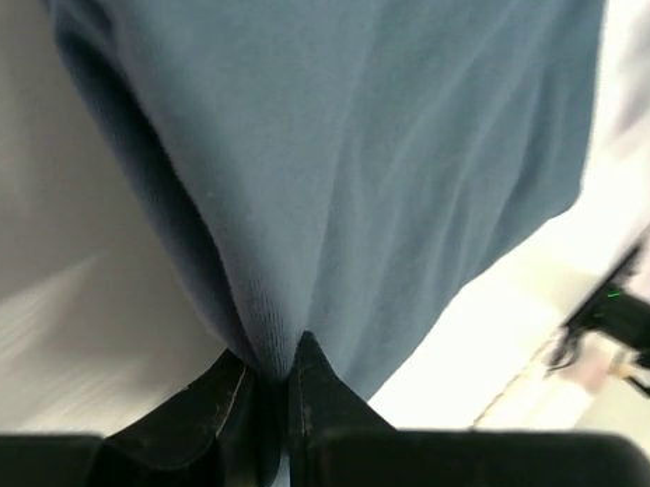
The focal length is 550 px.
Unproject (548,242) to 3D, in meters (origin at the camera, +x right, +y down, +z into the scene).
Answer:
(0.183, 0.000, 0.458)

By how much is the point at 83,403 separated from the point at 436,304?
0.182m

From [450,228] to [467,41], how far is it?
3.58 inches

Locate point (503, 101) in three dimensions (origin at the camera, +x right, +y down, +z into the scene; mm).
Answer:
(86, -68, 271)

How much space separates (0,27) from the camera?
4.34 inches

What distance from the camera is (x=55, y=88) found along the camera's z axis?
12.3 centimetres

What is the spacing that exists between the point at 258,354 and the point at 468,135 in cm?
17.1

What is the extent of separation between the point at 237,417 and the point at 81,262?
0.269ft

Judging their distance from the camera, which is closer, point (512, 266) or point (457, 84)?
point (457, 84)

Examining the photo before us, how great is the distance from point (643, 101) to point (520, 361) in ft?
0.888

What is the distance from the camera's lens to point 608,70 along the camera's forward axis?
0.385 metres

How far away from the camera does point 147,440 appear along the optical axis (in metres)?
0.072

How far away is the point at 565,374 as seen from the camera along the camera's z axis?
80.9 cm

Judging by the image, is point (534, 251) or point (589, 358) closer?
point (534, 251)

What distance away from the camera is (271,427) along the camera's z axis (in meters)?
0.118

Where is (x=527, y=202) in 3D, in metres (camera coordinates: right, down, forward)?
(0.119, -0.024, 0.330)

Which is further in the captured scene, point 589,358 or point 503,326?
point 589,358

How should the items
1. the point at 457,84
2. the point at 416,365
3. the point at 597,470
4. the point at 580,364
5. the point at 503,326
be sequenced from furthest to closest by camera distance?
the point at 580,364 → the point at 503,326 → the point at 416,365 → the point at 457,84 → the point at 597,470

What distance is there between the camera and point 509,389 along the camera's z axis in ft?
1.980

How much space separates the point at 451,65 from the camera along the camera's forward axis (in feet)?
0.701

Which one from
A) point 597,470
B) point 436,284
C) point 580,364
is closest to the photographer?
point 597,470

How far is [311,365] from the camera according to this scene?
0.109 meters

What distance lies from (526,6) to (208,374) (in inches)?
8.50
